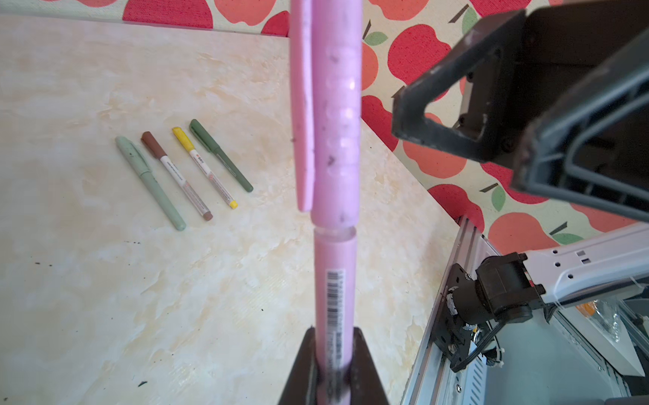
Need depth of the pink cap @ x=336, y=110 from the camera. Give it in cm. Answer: It's about 6cm away.
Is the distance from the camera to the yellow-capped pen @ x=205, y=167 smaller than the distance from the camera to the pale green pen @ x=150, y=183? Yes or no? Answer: No
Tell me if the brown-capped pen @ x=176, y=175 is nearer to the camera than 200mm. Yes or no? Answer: No
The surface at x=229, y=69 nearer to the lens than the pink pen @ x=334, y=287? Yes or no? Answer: No
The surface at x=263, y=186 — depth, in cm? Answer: It's 41cm away.
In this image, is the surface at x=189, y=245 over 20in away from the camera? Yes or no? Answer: No
